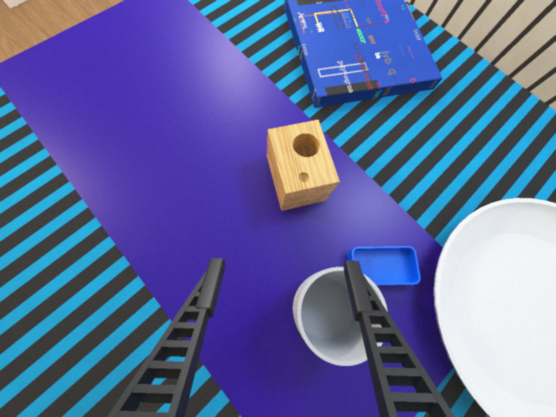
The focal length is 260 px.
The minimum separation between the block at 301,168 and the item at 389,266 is 60 millimetres.
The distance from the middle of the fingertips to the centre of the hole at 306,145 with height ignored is 122 millimetres.
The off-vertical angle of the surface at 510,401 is 64°.
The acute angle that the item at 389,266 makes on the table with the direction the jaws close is 3°.
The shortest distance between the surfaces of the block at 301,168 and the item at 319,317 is 73 millimetres.
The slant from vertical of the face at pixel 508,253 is 90°.
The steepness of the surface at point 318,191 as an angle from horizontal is 90°.
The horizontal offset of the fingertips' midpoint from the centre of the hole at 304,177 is 89 millimetres.
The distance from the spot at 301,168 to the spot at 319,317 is 144 millimetres.
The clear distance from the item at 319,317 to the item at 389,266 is 7 millimetres.
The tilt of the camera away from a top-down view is 17°.
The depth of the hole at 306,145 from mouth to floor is 25 millimetres.
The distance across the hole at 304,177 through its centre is 10 millimetres.
